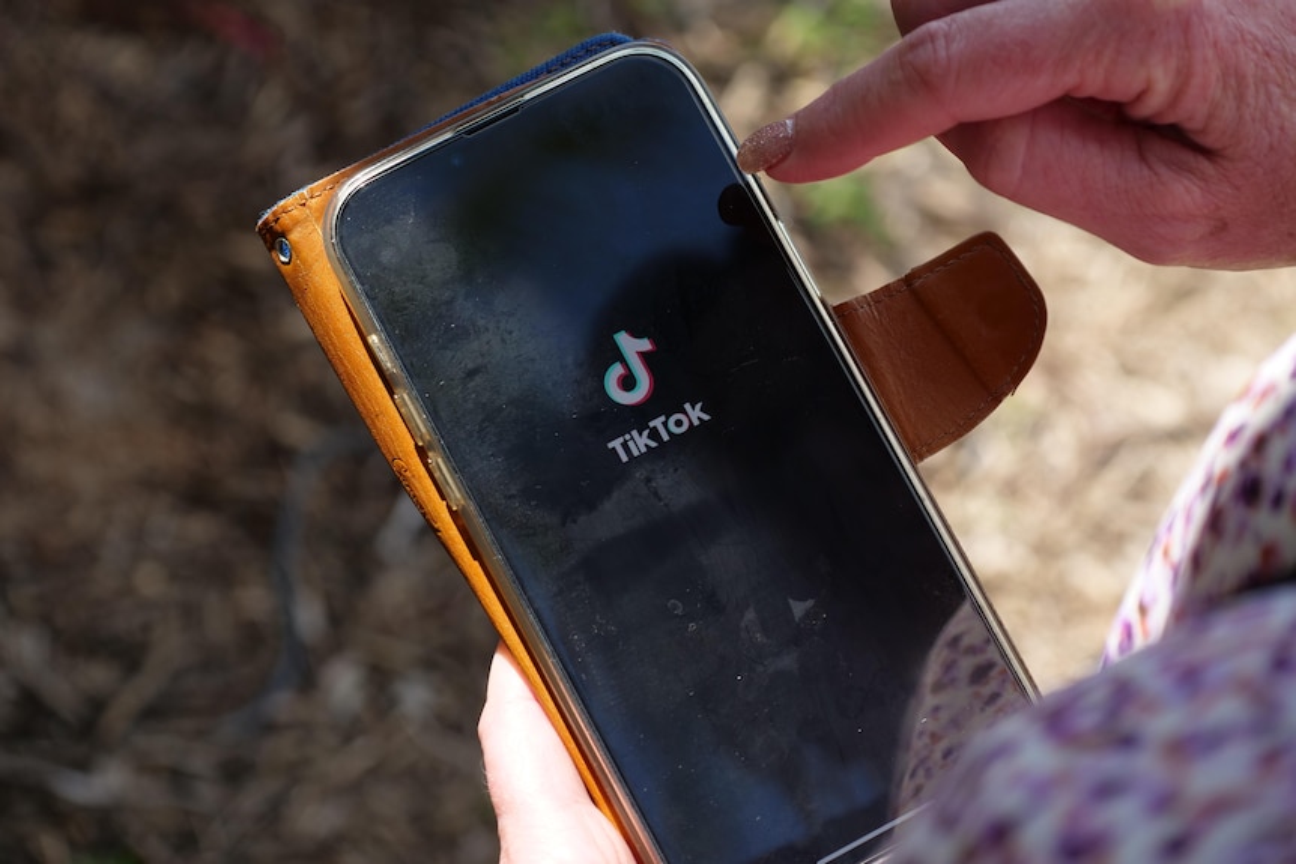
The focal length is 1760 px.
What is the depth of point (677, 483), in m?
0.310
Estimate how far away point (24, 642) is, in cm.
42.9
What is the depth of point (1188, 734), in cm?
19.1
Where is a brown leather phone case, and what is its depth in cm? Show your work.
Location: (889, 332)
Opposite edges: (342, 380), (1039, 344)
Size in the image = √((1039 − 342)² + (380 − 344)²) = 698 px
Physical size ≈ 13.0 cm
Distance from the camera = focal length × physical size / size in the image = 1760 × 13.0 / 698 = 32.8 cm
